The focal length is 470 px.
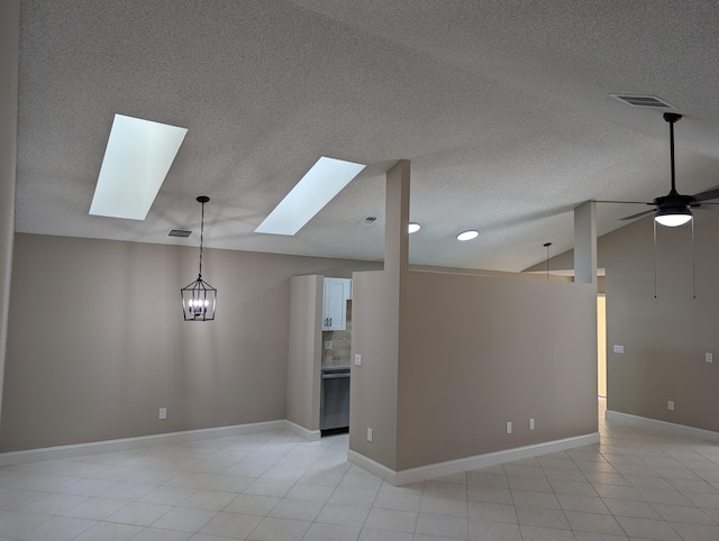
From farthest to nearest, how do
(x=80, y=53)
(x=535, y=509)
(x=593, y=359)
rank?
(x=593, y=359)
(x=535, y=509)
(x=80, y=53)

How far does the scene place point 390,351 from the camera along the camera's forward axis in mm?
4527

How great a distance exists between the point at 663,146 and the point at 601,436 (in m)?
3.80

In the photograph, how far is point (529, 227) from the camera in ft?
22.3

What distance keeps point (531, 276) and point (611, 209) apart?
9.33 ft

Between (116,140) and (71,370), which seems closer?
(116,140)

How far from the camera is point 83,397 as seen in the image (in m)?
5.10

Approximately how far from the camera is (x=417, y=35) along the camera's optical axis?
8.53ft

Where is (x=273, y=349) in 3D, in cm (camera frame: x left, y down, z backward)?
(117, 108, -636)

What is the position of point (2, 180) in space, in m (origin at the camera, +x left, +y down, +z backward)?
(1.34, -0.34, -1.76)

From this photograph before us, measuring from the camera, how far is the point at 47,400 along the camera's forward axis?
493cm

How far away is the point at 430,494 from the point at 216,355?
3.16m

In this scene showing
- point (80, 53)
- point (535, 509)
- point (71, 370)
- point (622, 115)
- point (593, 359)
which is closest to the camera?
point (80, 53)

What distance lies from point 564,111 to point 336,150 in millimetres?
1957

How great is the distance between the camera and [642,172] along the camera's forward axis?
210 inches

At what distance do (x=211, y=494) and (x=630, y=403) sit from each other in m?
6.08

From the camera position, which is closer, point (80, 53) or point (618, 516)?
point (80, 53)

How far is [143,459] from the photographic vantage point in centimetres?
498

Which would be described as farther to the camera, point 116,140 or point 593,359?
point 593,359

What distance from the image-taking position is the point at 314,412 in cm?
581

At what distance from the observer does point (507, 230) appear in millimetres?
6789

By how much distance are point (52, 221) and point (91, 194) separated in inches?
31.7

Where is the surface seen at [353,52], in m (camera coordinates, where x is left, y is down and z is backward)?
(0.04, -1.39, -2.99)
